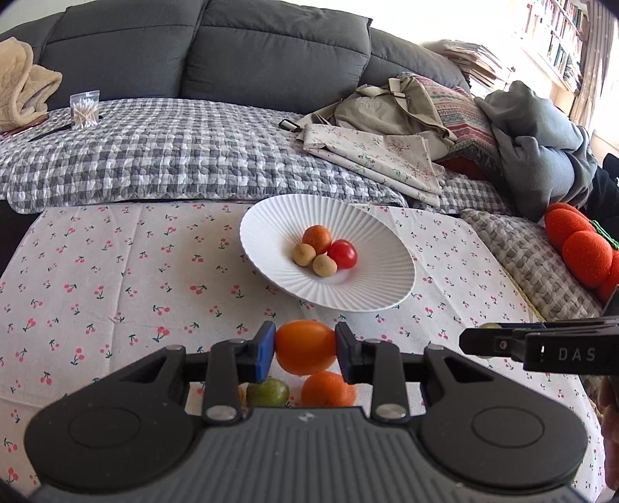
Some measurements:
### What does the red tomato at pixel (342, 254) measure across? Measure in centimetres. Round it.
Roughly 3 centimetres

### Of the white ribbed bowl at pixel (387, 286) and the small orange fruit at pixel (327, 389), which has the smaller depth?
The small orange fruit

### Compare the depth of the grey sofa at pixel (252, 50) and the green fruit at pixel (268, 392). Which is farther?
The grey sofa

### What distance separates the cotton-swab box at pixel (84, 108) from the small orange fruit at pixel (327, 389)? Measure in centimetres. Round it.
Roughly 67 centimetres

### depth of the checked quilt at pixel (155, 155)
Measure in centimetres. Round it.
Roughly 39 centimetres

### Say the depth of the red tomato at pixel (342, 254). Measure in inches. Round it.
Roughly 14 inches

